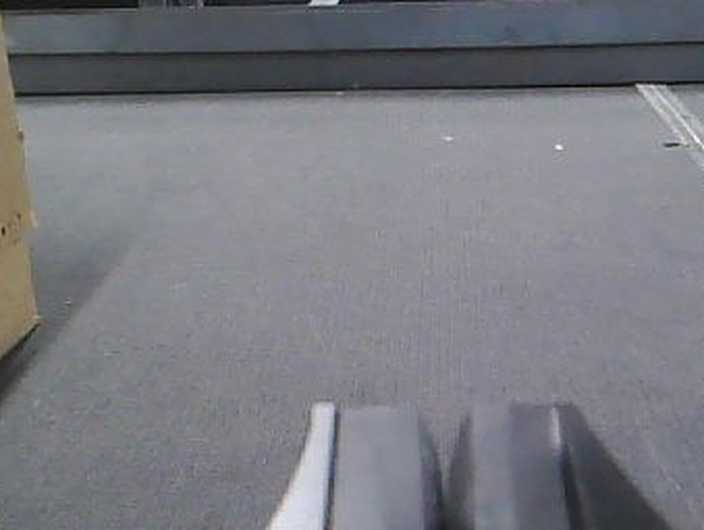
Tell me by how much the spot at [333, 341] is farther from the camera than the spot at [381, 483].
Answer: 41.0 cm
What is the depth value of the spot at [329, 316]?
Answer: 53.4 cm
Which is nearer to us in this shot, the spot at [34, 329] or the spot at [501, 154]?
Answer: the spot at [34, 329]
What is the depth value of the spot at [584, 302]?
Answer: 53.1 cm
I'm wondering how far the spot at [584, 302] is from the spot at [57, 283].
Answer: 29.3 cm
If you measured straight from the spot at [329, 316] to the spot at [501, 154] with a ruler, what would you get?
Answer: 29.7 cm
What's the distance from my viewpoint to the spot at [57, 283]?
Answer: 59.6 cm
